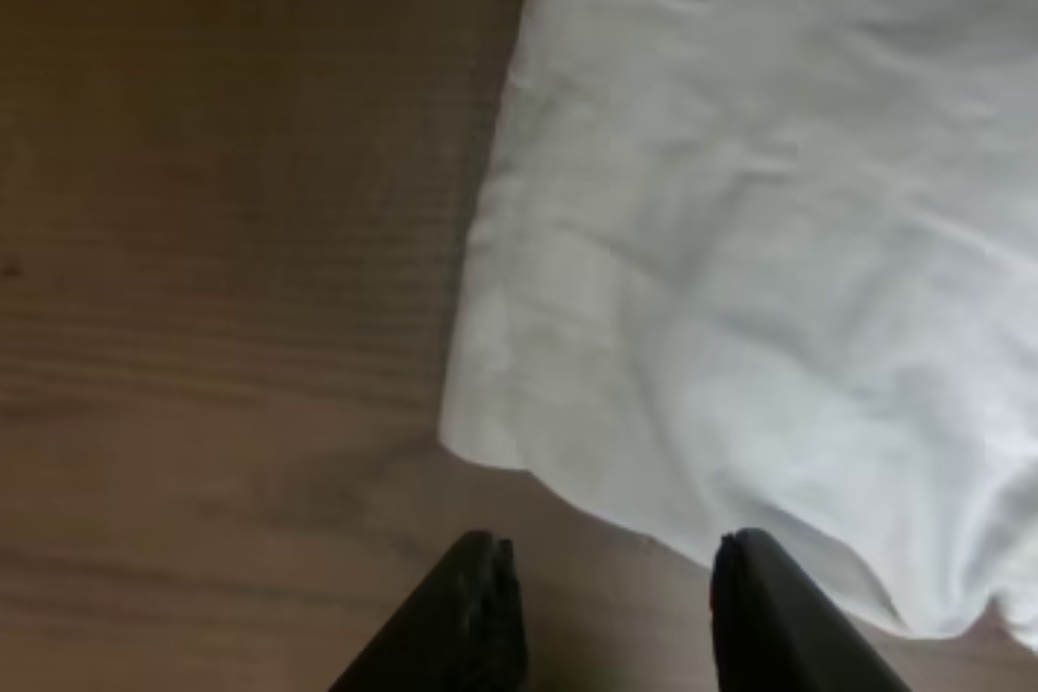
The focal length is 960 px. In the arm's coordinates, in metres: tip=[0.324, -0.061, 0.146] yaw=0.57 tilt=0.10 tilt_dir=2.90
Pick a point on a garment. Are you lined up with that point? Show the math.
Garment: at (1010, 197)
Where the gripper would land: (651, 204)
Gap right in the image ~ 0.069 m
Gap up in the image ~ 0.008 m
Image right, in the arm's axes = (cos(yaw), sin(yaw)) = (cos(0.57), sin(0.57)) = (0.842, 0.540)
Image up, in the arm's axes = (-sin(yaw), cos(yaw)) = (-0.540, 0.842)
Move = gap right * image right + gap up * image up = 0.069 * (0.842, 0.540) + 0.008 * (-0.540, 0.842) = (0.054, 0.044) m
Goal = tip + move = (0.324, -0.061) + (0.054, 0.044) = (0.378, -0.017) m
Length of the move = sqrt(0.054**2 + 0.044**2) = 0.070 m
Lined up (within 0.02 m)? 0.070 >= 0.02, so no
